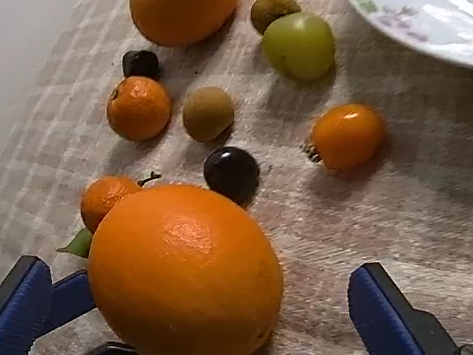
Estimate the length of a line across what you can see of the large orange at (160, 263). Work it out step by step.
Real size ≈ 7.0 cm
Edges: (97, 230), (276, 326)
Apparent size = √((276 − 97)² + (326 − 230)²) = 203 px
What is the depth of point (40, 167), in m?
0.329
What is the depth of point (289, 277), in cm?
15.8
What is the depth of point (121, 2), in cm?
37.9
